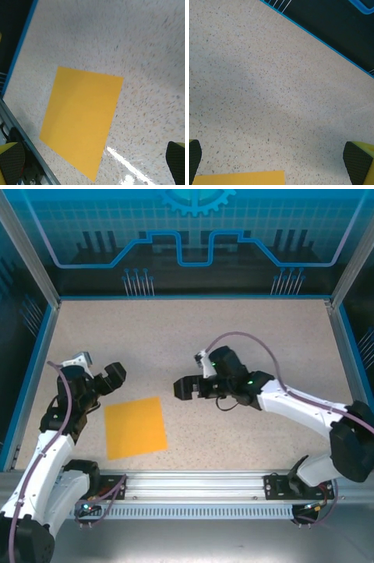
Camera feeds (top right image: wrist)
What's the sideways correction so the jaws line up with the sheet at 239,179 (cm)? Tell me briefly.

Maybe 5.1 centimeters left.

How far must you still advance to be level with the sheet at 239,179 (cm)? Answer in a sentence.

I'd say 7.7 centimeters.

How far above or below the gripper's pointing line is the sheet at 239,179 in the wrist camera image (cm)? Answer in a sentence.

That's 15.4 centimeters down, gripper frame.

